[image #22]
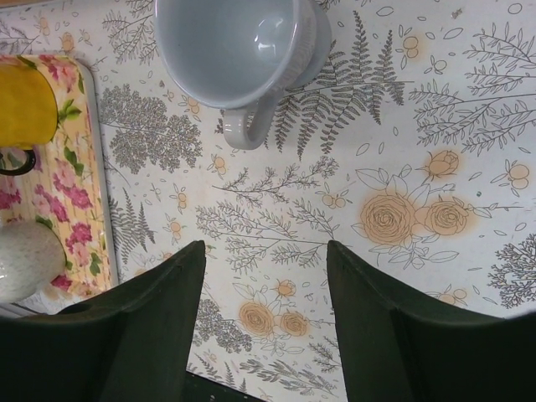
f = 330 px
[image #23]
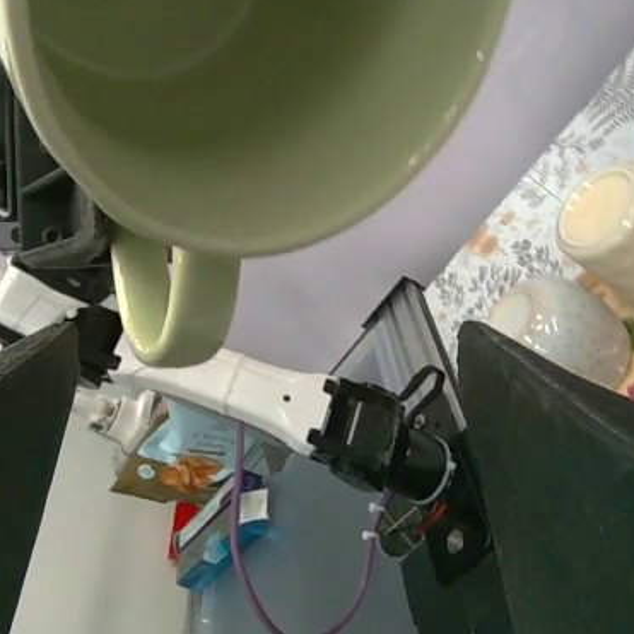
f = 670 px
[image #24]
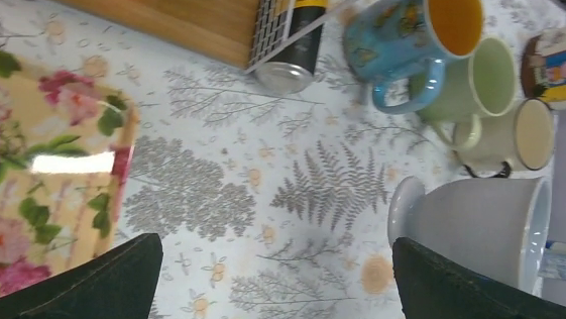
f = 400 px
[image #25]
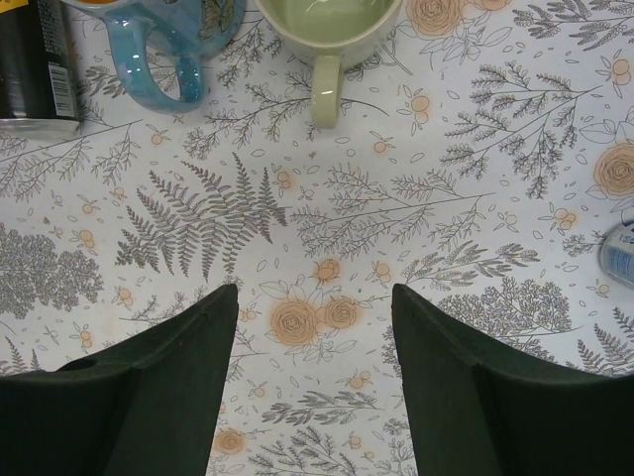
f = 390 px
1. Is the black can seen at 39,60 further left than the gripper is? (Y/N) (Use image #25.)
Y
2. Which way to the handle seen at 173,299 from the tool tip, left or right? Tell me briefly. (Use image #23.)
Hmm, left.
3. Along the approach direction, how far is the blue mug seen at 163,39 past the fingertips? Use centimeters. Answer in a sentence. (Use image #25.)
It's 15.8 cm.
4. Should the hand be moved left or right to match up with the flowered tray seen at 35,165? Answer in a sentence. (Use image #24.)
Pretty sure it's left.
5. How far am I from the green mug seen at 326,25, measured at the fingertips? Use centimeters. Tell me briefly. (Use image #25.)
21.9 cm in a straight line.
